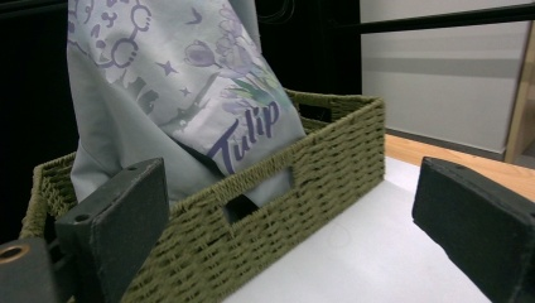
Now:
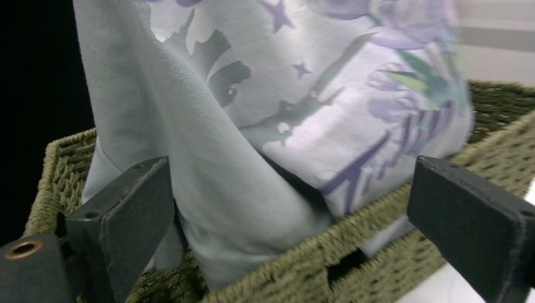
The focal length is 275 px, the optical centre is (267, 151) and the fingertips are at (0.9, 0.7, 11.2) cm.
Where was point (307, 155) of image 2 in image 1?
[195, 135]
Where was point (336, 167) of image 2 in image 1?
[212, 140]
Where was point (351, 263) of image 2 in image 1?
[245, 210]
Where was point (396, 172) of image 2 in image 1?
[258, 146]
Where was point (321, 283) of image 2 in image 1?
[219, 217]
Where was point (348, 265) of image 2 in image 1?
[244, 213]
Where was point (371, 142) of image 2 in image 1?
[229, 125]
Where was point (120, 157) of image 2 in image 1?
[93, 150]
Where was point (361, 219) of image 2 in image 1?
[238, 175]
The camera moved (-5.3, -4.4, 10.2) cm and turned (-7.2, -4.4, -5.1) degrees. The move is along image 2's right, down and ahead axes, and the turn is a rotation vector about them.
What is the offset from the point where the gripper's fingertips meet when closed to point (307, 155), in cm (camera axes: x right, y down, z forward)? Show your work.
In image 1: (195, 135)
Lens distortion: small
With the camera's turn undone = (195, 135) rotated by (7.2, 4.4, 5.1) degrees = (219, 95)
Parallax in x = 219 - 307 = -88 px
Pixels from centre = 219 - 267 = -48 px
Depth = (focal length × move right - pixels from centre × move ahead) / parallax = (275 × (-5.3) - (-48) × 10.2) / (-88) = (-1457.5 - (-489.6)) / (-88) = -967.9 / (-88) = 11.0 cm
Right of the camera = (x - centre x) × depth / focal length = (307 - 267) × 11.0 / 275 = 1.6 cm
Down from the camera = (y - centre y) × depth / focal length = (155 - 151) × 11.0 / 275 = 0.2 cm
From the fingertips = (right, down, depth) - fingertips = (1.6, 0.2, 11.0) - (0.9, 0.7, 11.2) = (0.7, -0.5, -0.2) cm
If I closed now, would that point be between the fingertips? yes
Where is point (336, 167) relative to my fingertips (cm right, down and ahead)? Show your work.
In image 1: (212, 140)
Lens distortion: small
With the camera's turn undone = (212, 140) rotated by (7.2, 4.4, 5.1) degrees = (236, 101)
Parallax in x = 236 - 336 = -100 px
Pixels from centre = 236 - 267 = -31 px
Depth = (focal length × move right - pixels from centre × move ahead) / parallax = (275 × (-5.3) - (-31) × 10.2) / (-100) = (-1457.5 - (-316.2)) / (-100) = -1141.3 / (-100) = 11.4 cm
Right of the camera = (x - centre x) × depth / focal length = (336 - 267) × 11.4 / 275 = 2.9 cm
Down from the camera = (y - centre y) × depth / focal length = (167 - 151) × 11.4 / 275 = 0.7 cm
From the fingertips = (right, down, depth) - fingertips = (2.9, 0.7, 11.4) - (0.9, 0.7, 11.2) = (2.0, 0.0, 0.2) cm
If I closed now, would that point be between the fingertips? yes
